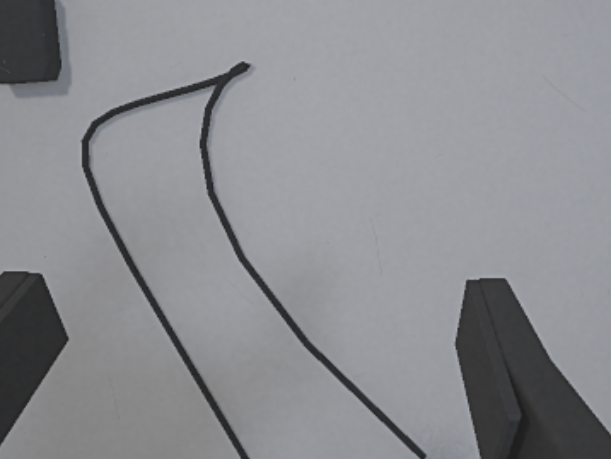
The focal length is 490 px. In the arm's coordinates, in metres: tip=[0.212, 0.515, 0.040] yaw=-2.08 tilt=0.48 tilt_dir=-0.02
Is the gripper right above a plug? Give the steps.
Plug: pixel (19, 29)
Where the gripper would land: (371, 217)
Offset right in the picture ≈ -0.156 m
Offset up in the picture ≈ 0.077 m
Picture right, in the arm's axes = (cos(yaw), sin(yaw)) = (cos(-2.08), sin(-2.08)) = (-0.487, -0.873)
Picture up, in the arm's axes = (-sin(yaw), cos(yaw)) = (0.873, -0.487)
Move = offset right * picture right + offset up * picture up = -0.156 * (-0.487, -0.873) + 0.077 * (0.873, -0.487) = (0.143, 0.099) m
Target = tip + move = (0.212, 0.515) + (0.143, 0.099) = (0.355, 0.614) m
Distance to move = sqrt(0.143^2 + 0.099^2) = 0.174 m
Lined up (within 0.02 m)? 0.174 >= 0.02, so no
